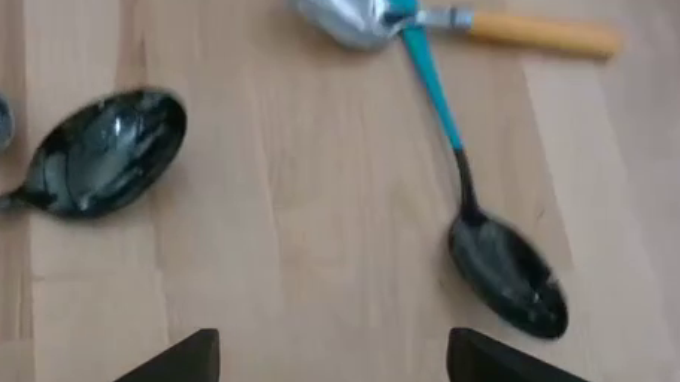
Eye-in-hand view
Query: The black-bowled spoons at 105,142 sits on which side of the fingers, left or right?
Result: left
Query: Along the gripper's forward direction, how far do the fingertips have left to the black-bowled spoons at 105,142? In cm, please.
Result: approximately 7.8 cm
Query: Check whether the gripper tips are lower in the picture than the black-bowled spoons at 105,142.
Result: yes
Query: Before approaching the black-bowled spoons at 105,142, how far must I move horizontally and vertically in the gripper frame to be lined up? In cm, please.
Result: left by 7.5 cm, up by 3.6 cm
